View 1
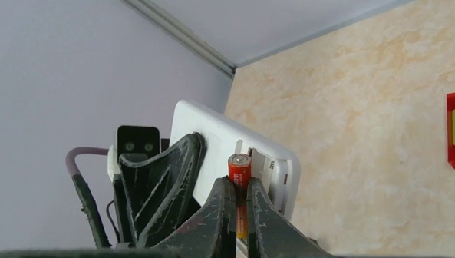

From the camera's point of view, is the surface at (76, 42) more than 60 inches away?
nope
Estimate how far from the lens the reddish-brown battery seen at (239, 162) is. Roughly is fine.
5 inches
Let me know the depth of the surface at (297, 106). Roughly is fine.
26 inches
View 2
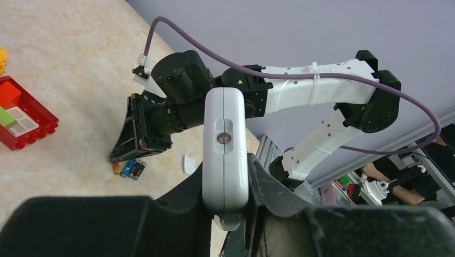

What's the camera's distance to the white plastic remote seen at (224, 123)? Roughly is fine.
4 inches
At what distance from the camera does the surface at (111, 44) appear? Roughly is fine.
24 inches
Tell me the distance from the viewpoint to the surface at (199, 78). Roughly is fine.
13 inches
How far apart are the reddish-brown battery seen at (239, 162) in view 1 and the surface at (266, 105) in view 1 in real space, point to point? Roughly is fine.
24 inches
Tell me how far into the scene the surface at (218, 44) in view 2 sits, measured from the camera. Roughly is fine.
32 inches
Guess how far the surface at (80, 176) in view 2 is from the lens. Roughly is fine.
15 inches
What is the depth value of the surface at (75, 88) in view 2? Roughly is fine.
18 inches
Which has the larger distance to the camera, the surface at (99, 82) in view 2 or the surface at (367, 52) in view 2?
the surface at (99, 82) in view 2
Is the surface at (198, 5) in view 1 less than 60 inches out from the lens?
yep
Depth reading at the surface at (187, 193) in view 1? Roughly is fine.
8 inches
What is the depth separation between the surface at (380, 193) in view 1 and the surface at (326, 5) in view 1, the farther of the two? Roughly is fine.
8 inches
